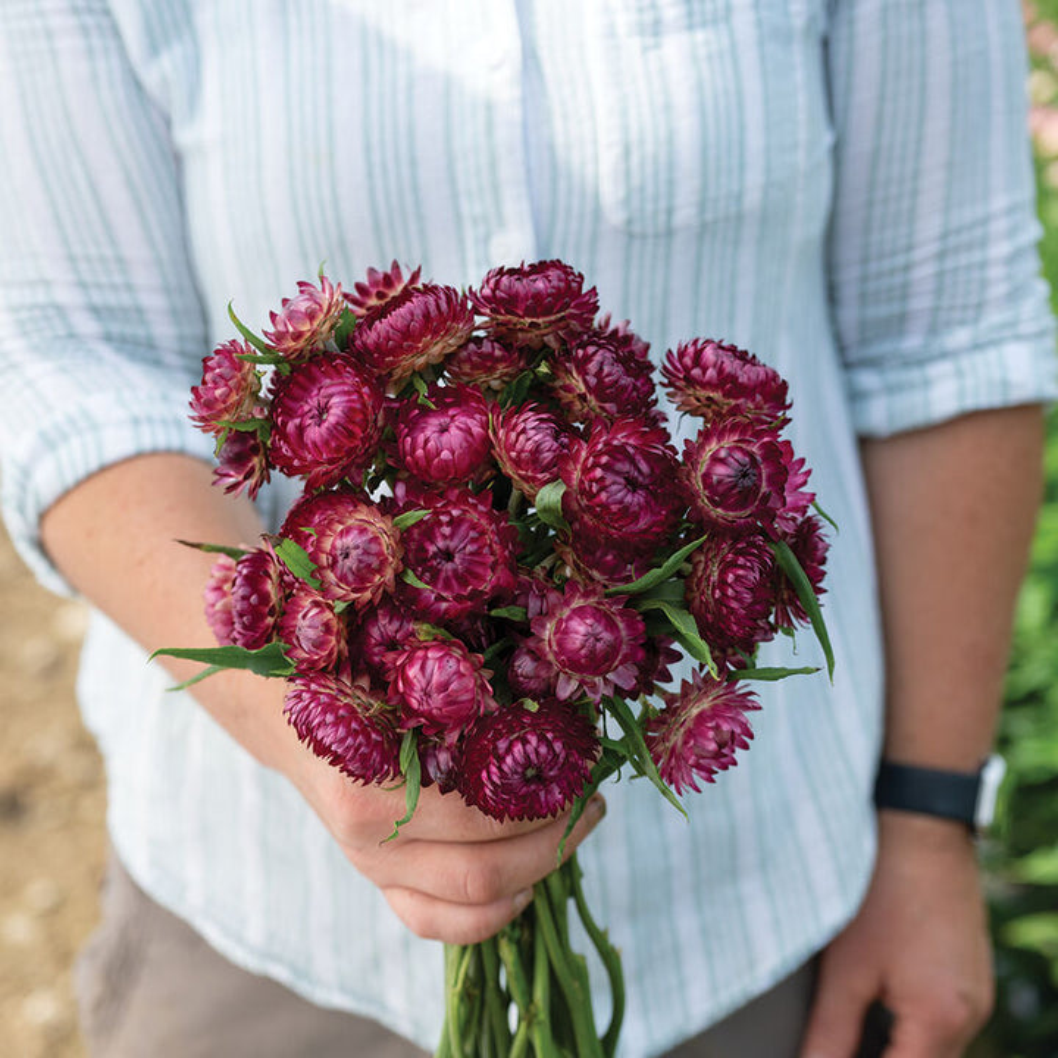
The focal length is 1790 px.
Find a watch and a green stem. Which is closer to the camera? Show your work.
Watch: pixel (942, 791), depth ≈ 89.7 cm
Green stem: pixel (604, 955), depth ≈ 71.5 cm
Compare the depths: 71.5 < 89.7
Closer to the camera: green stem
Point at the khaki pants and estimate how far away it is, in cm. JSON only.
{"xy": [265, 1017], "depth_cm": 87.4}
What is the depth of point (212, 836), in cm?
86.4
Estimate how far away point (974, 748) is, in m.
0.912
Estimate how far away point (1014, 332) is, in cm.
86.5
